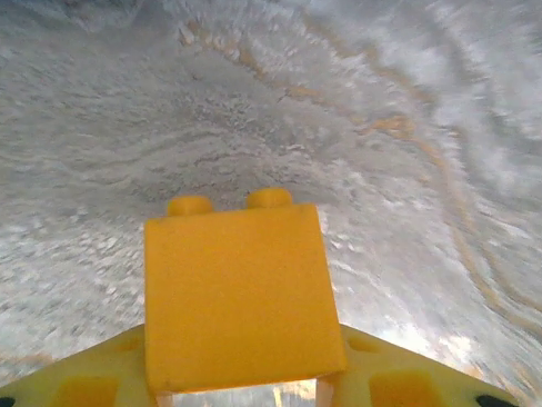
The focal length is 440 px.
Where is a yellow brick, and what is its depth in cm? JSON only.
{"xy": [241, 308], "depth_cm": 6.6}
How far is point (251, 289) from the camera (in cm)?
6.6
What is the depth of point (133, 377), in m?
0.070
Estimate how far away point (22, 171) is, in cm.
12.3
